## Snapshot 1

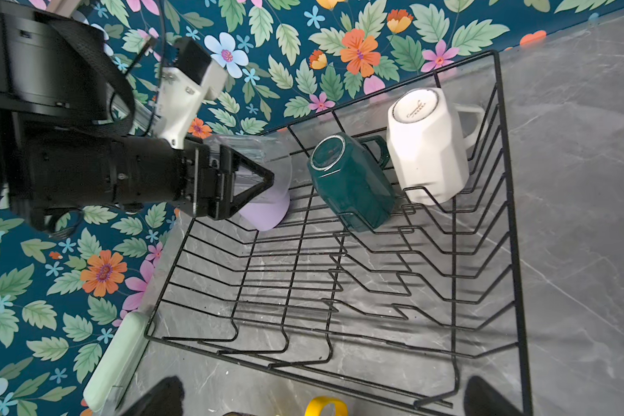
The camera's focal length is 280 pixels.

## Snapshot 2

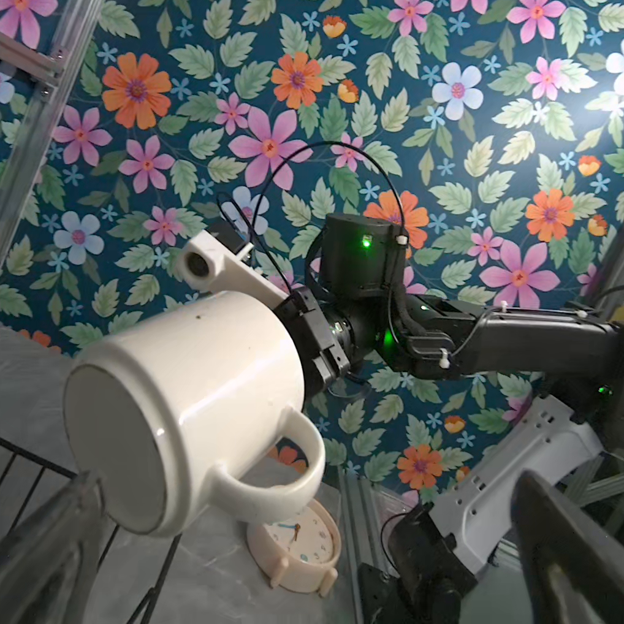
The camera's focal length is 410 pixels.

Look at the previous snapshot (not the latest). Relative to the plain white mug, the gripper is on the left.
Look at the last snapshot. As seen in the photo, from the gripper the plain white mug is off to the left.
